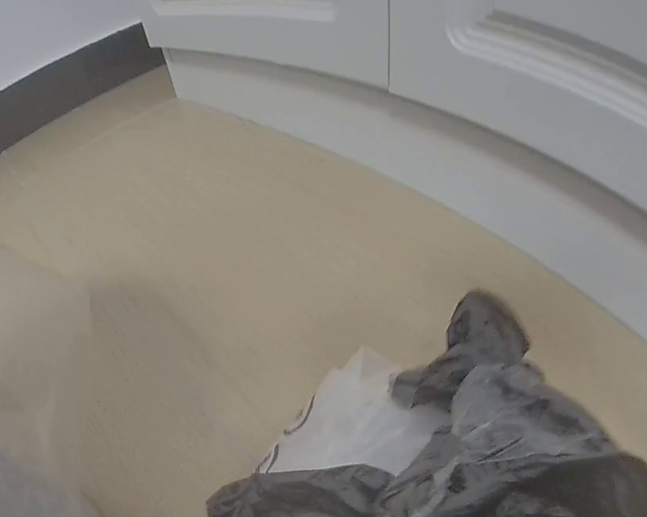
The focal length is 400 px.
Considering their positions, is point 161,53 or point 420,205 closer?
point 420,205

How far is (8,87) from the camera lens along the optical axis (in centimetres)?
55.3

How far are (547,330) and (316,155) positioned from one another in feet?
0.896

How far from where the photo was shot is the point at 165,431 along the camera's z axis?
0.694ft

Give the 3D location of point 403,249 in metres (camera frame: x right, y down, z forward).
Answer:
(0.062, -0.008, 0.325)

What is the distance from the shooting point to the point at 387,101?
1.119 feet

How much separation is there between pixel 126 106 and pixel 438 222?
1.745ft

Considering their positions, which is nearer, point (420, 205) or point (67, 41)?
point (420, 205)

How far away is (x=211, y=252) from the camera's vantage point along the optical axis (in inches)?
12.93

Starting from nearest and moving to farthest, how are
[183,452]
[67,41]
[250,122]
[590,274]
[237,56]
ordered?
1. [183,452]
2. [590,274]
3. [237,56]
4. [250,122]
5. [67,41]

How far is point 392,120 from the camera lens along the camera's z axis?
0.351 m

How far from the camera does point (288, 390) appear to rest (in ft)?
0.764

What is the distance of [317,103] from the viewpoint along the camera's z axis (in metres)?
0.406

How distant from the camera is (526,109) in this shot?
0.807 ft

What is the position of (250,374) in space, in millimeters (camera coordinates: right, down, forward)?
(-45, 71, 242)

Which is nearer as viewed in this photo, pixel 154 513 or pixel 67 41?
pixel 154 513

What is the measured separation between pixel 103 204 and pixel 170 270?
0.156m

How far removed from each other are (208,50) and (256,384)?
15.61 inches

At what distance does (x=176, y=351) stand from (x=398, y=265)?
17.3 centimetres

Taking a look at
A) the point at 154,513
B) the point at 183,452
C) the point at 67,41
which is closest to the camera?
the point at 154,513

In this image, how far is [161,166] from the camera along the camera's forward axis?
446 mm

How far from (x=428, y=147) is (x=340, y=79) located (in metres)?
0.097

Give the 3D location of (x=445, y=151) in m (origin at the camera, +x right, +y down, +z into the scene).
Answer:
(0.095, -0.085, 0.329)
